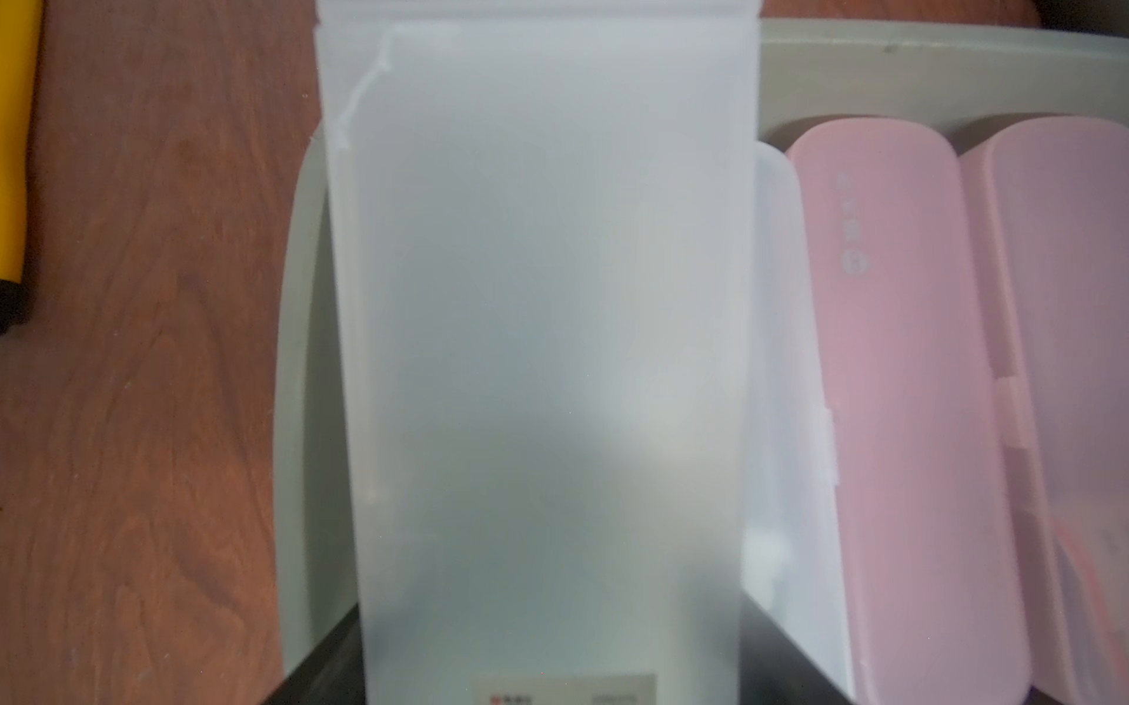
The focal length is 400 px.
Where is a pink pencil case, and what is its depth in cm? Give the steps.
Location: (935, 606)
Endpoints: (833, 424), (993, 404)
Span in pixels = sqrt((993 - 833)^2 + (424 - 404)^2) = 161 px
Actual span: about 6.4 cm
Depth = focal length * actual span / span in pixels = 400 * 6.4 / 161 = 15.9 cm
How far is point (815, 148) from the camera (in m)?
0.155
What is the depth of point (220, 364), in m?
0.170
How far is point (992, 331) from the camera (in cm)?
15.3
